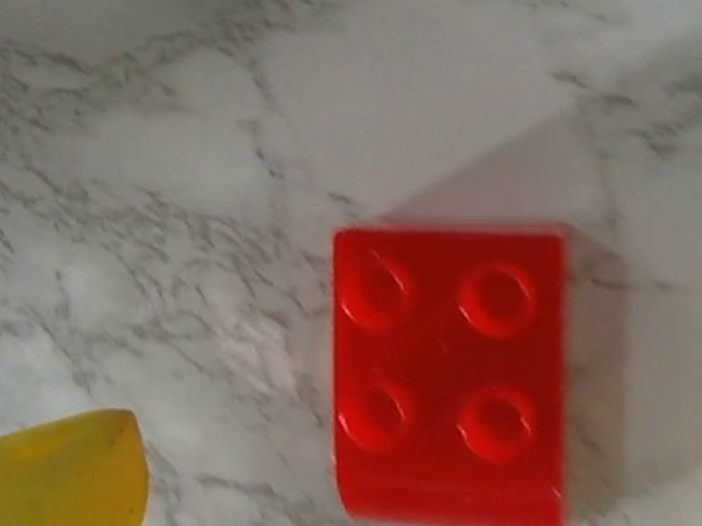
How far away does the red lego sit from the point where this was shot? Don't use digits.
Four inches.
